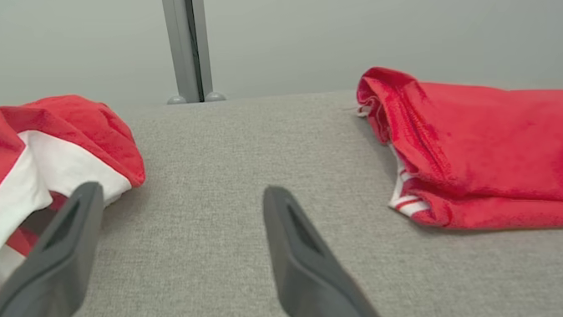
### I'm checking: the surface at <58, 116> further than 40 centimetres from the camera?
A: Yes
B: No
B: No

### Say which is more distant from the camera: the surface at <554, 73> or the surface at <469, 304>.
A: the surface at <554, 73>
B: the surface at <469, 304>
A: the surface at <554, 73>

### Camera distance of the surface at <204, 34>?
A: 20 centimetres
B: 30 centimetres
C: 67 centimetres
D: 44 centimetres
C: 67 centimetres

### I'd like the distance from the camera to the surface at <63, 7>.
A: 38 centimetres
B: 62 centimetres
B: 62 centimetres

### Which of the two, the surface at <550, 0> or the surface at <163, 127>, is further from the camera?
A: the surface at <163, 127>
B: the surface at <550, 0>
B: the surface at <550, 0>

